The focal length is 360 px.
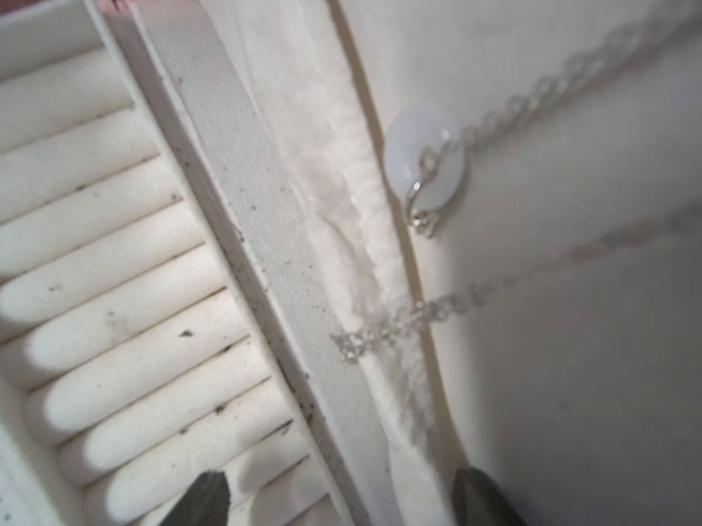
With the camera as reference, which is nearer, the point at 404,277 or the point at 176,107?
the point at 404,277

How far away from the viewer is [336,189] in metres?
0.090

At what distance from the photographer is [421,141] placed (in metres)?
0.071

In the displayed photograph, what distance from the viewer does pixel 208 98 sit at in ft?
0.358

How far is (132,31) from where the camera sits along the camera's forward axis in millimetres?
105

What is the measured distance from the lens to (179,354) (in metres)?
0.109

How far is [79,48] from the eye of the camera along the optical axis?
100mm

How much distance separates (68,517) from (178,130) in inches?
4.33

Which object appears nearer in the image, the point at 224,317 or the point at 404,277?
the point at 404,277

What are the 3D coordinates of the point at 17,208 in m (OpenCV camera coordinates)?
(-0.098, -0.015, 0.097)

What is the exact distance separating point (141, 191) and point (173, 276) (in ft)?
0.089

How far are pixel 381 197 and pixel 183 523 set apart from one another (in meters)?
0.083

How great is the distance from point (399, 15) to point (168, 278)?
0.304 feet

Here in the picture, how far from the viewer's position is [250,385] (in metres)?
0.115

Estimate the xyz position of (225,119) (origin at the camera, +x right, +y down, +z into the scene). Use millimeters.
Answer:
(-39, -41, 110)

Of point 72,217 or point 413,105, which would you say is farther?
point 72,217

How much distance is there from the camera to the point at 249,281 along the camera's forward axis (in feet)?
0.355

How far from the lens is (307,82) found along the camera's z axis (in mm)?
85

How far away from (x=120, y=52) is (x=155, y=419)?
103 mm

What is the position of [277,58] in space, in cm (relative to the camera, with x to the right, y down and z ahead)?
(-1.9, -4.7, 8.8)
